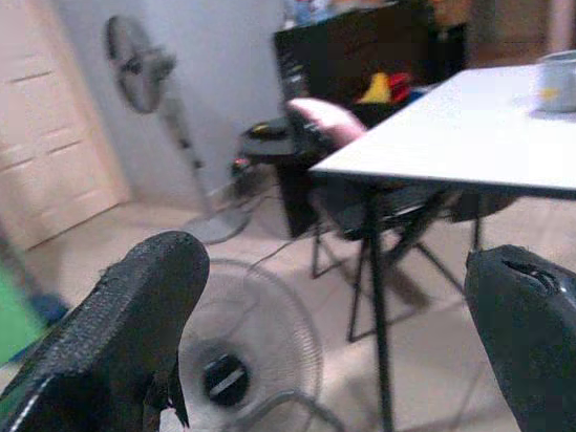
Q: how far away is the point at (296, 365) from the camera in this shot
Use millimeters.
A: 857 millimeters.
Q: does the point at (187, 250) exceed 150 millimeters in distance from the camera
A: No.
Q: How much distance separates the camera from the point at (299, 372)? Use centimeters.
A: 85.5 centimeters.
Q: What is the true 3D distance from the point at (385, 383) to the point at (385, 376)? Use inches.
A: 0.7 inches.
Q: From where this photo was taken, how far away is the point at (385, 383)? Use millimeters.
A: 825 millimeters.
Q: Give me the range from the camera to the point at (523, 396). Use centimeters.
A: 7.7 centimeters.
